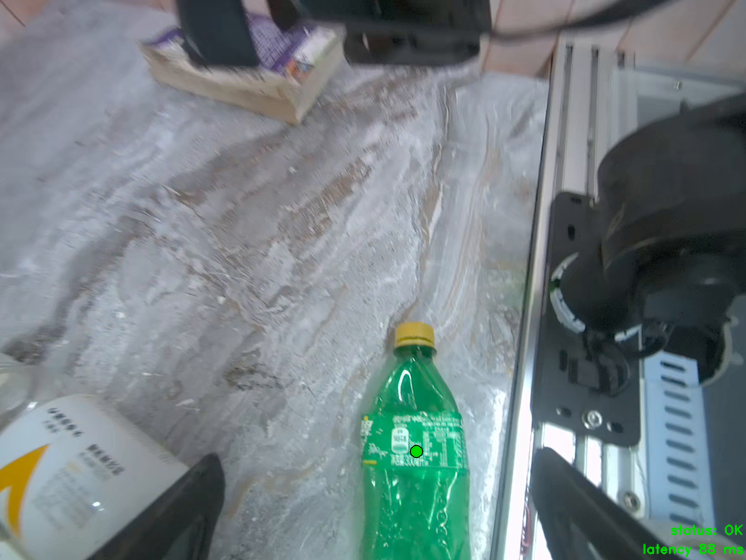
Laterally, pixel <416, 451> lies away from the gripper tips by 2.5 centimetres right.
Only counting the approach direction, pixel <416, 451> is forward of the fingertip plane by 6.7 centimetres.
